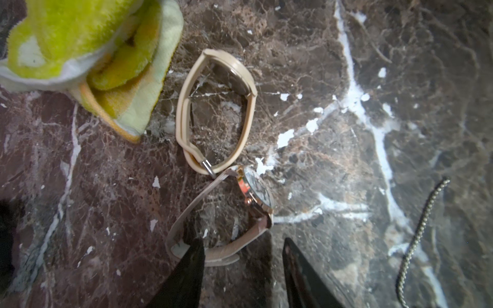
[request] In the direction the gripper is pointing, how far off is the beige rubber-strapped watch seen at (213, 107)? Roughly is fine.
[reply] 0.07m
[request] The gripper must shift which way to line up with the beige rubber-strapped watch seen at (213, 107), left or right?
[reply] left
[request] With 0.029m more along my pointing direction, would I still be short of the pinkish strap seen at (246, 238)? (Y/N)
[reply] N
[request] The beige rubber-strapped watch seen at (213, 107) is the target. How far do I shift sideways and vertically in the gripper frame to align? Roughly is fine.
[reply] 0.02m to the left, then 0.06m up
